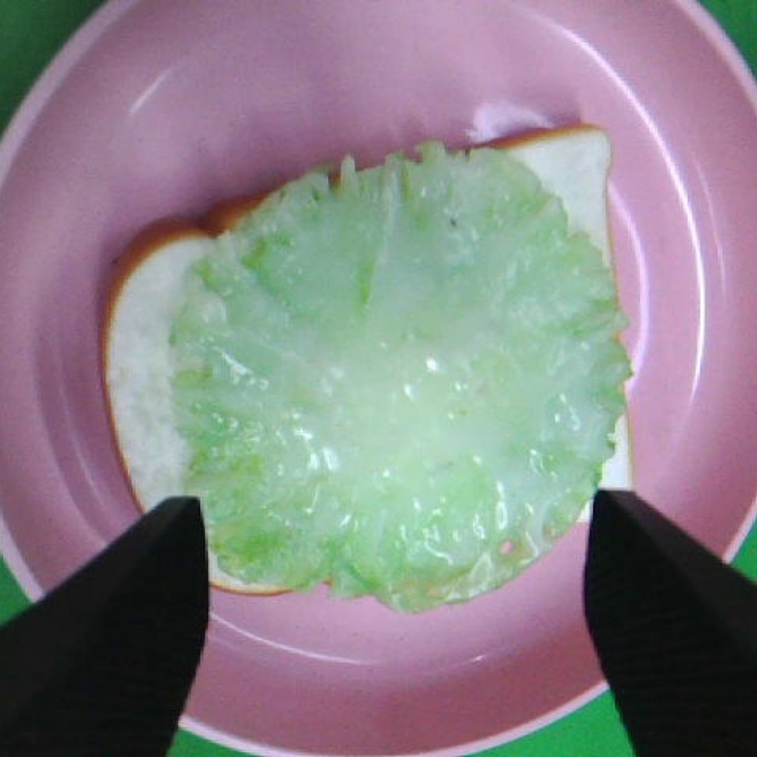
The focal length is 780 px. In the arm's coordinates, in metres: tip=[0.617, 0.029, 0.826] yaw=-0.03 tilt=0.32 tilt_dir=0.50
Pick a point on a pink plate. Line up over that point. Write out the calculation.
Pink plate: at (174, 106)
Where the gripper would land: (308, 420)
Gap right in the picture ~ -0.027 m
Gap up in the picture ~ 0.071 m
Picture right, in the arm's axes = (cos(yaw), sin(yaw)) = (cos(-0.03), sin(-0.03)) = (1.000, -0.030)
Picture up, in the arm's axes = (-sin(yaw), cos(yaw)) = (0.030, 1.000)
Move = gap right * picture right + gap up * picture up = -0.027 * (1.000, -0.030) + 0.071 * (0.030, 1.000) = (-0.025, 0.072) m
New position = tip + move = (0.617, 0.029) + (-0.025, 0.072) = (0.592, 0.101) m
Length of the move = sqrt((-0.025)**2 + 0.072**2) = 0.076 m
Lined up before the move (within 0.02 m)? 0.076 >= 0.02, so no
